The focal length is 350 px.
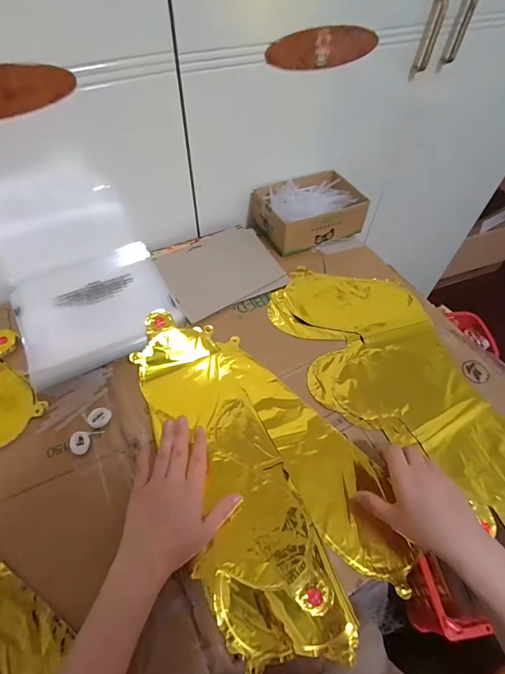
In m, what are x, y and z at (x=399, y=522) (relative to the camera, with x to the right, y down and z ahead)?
(0.145, 0.182, 0.341)

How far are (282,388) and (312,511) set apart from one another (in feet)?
0.52

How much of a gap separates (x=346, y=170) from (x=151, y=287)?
55.9 centimetres

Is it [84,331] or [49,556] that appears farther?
[84,331]

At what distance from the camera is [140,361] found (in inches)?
19.33

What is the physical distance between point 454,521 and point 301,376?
0.24 m

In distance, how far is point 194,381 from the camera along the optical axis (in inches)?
19.18

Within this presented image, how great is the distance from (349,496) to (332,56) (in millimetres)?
644

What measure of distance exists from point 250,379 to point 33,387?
0.29 metres

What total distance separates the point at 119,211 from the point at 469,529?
25.04 inches

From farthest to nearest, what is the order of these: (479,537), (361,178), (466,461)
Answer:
(361,178), (466,461), (479,537)

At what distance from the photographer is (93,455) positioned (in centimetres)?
42.9

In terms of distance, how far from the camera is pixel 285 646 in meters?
0.33

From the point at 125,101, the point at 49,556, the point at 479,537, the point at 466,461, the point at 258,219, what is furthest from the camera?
the point at 258,219

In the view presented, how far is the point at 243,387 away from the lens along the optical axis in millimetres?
482

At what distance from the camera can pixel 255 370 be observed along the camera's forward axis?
49.6 centimetres

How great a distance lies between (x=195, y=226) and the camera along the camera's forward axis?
2.225ft

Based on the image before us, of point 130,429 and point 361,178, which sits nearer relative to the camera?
point 130,429

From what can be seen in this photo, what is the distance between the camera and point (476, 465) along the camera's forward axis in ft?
1.43

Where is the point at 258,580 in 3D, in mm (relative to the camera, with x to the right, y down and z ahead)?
(6, 251, 360)

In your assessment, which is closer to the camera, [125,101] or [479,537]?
[479,537]

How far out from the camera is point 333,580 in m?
0.36

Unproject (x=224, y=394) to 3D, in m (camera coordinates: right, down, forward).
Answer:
(-0.038, 0.078, 0.476)
